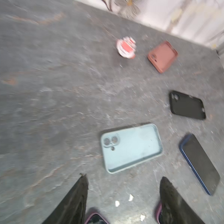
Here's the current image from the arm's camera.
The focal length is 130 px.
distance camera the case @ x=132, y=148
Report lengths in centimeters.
28.3

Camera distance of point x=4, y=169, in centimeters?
20.8

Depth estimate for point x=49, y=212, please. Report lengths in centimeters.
20.7

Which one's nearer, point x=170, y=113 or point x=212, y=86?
point x=170, y=113

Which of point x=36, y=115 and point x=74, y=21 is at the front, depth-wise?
point x=36, y=115

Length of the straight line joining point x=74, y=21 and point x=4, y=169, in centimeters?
35.0

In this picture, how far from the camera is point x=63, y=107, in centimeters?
26.5

